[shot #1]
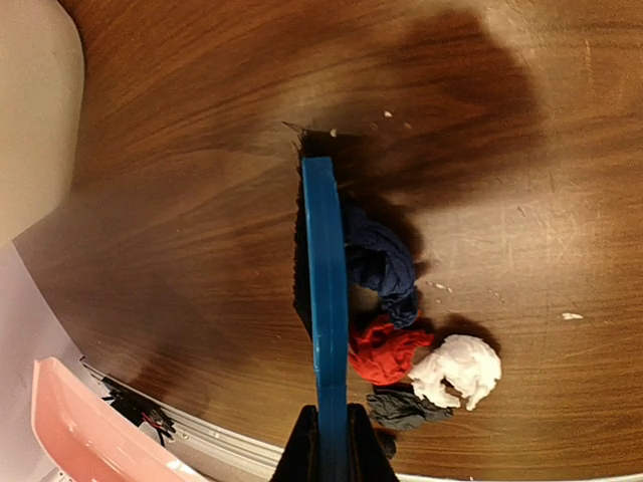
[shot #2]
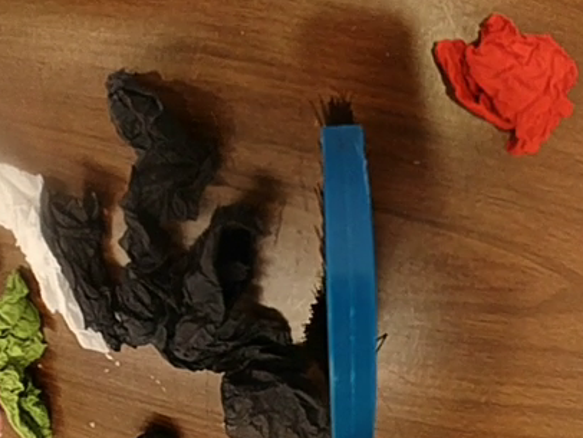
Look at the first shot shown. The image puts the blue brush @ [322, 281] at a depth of 0.076 meters.
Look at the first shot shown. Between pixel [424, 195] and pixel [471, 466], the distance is 0.214 meters.
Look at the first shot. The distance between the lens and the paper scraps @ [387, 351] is 0.142 meters.
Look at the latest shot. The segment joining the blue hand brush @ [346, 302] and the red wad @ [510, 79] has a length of 0.072 meters.
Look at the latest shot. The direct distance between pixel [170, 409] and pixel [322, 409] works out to 0.075 meters.
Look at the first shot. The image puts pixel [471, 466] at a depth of 0.199 meters.
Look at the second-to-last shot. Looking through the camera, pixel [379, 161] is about 0.121 meters away.
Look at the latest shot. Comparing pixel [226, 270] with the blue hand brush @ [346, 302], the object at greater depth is pixel [226, 270].
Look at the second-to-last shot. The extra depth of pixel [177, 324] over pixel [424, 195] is 0.129 meters.
